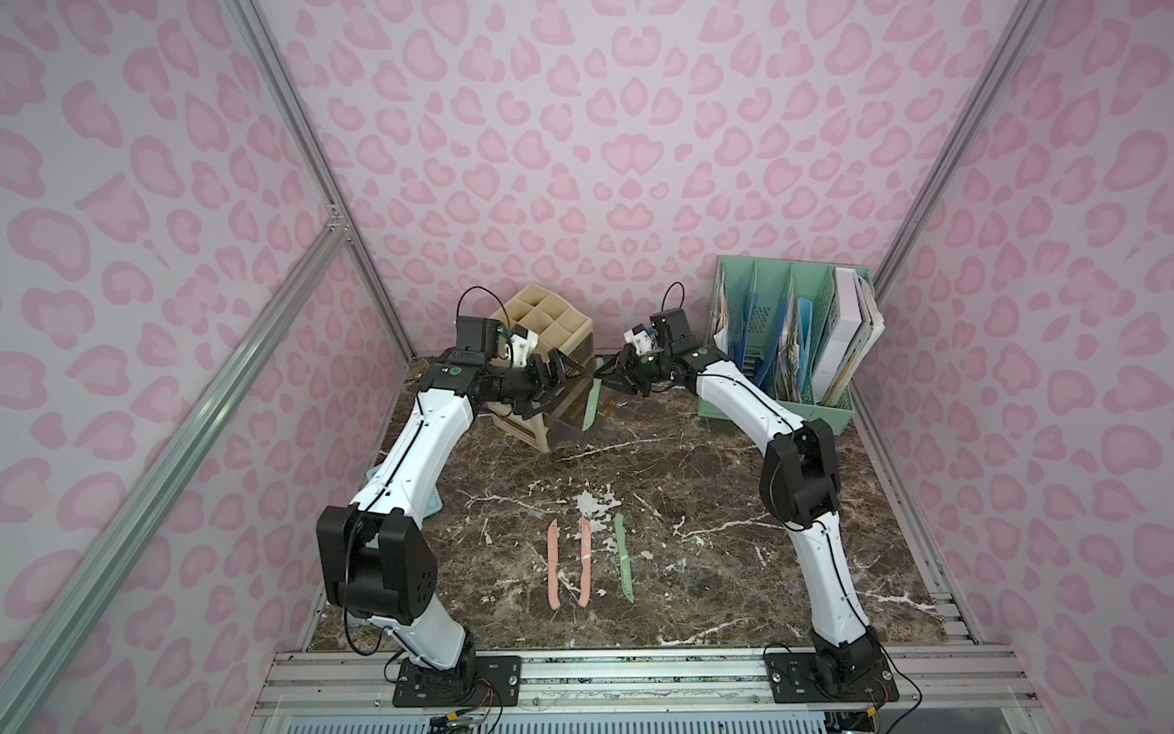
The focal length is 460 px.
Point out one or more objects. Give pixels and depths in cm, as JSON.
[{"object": "white book in rack", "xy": [856, 322], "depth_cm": 91.8}, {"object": "aluminium mounting rail", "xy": [299, 682], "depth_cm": 75.9}]
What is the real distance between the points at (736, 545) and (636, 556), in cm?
19.8
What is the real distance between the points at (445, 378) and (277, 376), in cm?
41.9
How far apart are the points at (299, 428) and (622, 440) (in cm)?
64.4
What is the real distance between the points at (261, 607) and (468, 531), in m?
0.345
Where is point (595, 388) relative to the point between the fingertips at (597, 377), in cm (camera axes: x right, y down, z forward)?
-0.5, 2.2, -0.8
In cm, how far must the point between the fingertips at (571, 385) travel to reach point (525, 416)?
9.7
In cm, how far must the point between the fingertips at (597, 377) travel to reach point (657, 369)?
15.0
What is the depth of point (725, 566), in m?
0.874
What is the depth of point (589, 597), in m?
0.836
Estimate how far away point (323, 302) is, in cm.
92.8
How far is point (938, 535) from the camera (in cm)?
94.7
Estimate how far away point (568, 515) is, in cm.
93.9
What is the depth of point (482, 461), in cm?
103.0
